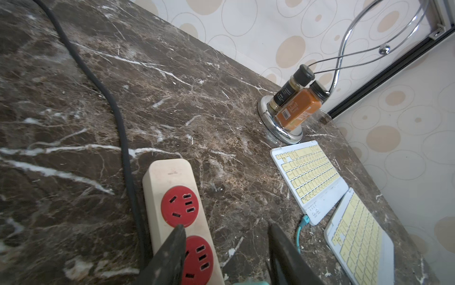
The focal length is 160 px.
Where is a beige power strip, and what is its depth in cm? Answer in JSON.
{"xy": [169, 178], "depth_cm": 16.2}
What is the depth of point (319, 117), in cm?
66.2
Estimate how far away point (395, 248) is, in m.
0.403
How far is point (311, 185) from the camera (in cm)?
34.2
